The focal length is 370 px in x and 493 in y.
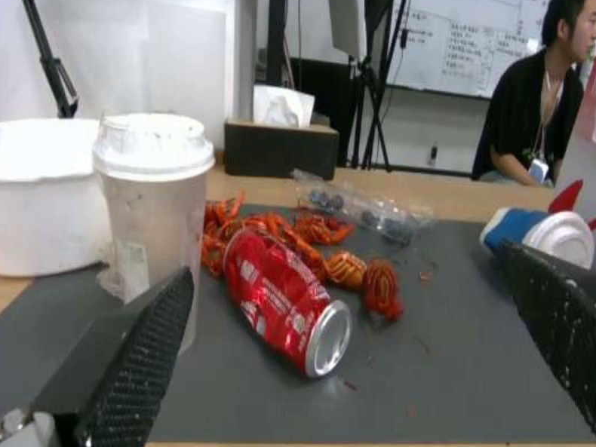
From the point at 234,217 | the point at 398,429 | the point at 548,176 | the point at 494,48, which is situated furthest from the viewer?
the point at 494,48

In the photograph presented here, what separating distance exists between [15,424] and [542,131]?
84.69 inches

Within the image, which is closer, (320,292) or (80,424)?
(80,424)

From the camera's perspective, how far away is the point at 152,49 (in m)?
0.744

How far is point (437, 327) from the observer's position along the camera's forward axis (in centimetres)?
38.1

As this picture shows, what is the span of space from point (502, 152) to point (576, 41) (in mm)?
457

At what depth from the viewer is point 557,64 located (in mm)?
1677

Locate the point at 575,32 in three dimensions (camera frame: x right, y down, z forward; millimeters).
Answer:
(1230, -636, 1575)

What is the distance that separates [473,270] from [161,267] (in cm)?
41.0

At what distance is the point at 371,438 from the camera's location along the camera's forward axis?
0.862 feet

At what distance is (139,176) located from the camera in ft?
0.819

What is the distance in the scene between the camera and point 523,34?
8.384ft

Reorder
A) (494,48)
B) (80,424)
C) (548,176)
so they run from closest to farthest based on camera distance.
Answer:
(80,424), (548,176), (494,48)

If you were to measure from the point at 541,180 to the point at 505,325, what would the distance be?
1.728 m

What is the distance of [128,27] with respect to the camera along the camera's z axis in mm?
765

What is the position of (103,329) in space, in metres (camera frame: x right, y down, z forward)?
(-0.045, 0.019, 0.086)

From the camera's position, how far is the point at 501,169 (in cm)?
181.8

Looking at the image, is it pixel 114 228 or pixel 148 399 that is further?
pixel 114 228

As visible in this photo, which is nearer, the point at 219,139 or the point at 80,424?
the point at 80,424

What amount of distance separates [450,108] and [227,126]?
2.616 metres

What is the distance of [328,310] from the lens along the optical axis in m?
0.293

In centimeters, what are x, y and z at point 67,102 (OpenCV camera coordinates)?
(-40.2, -15.9, 65.3)

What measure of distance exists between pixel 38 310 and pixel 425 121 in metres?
2.934
